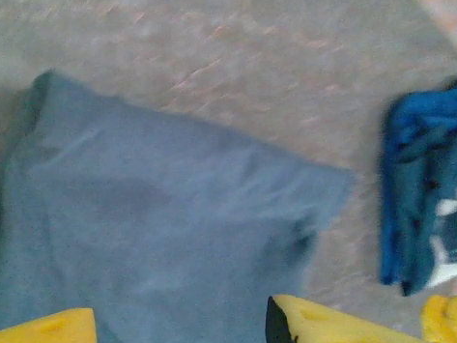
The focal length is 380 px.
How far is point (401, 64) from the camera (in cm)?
43.5
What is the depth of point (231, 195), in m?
0.263
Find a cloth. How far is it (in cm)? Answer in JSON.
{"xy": [436, 135], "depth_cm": 42.9}
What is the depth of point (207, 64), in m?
0.279
